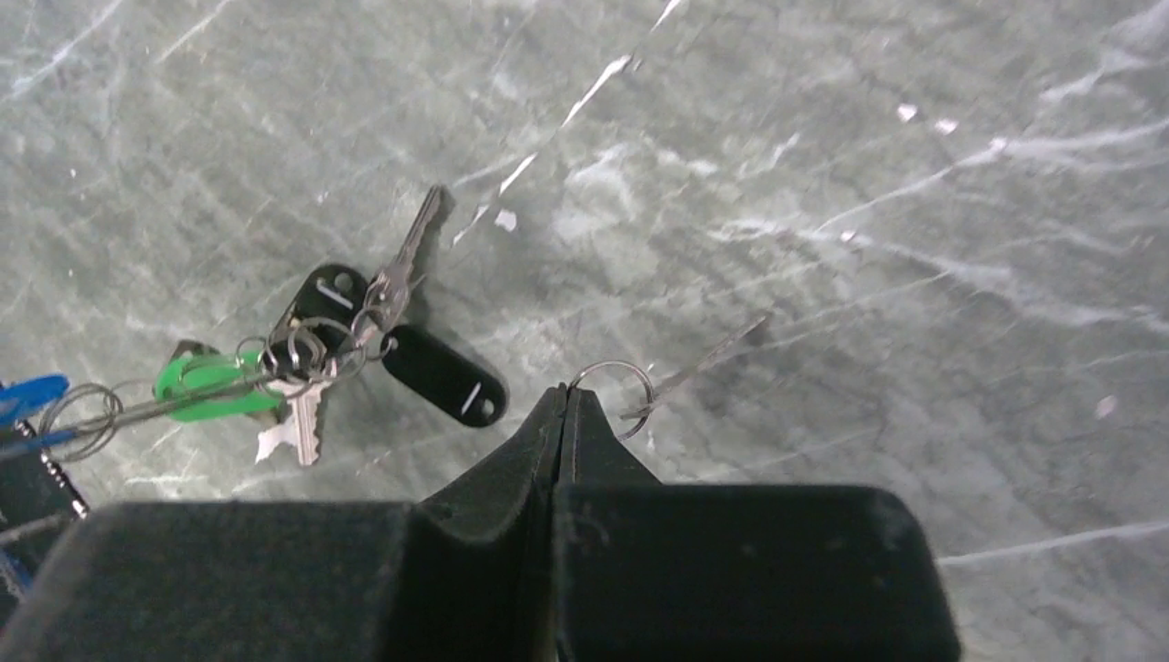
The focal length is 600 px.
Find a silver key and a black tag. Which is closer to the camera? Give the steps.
Silver key: at (294, 433), depth ≈ 24.0 cm
Black tag: at (428, 366), depth ≈ 21.2 cm
Compare the depths: 21.2 < 24.0
Answer: black tag
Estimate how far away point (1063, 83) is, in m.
0.149
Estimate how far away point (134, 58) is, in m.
0.239
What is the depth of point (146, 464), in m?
0.269
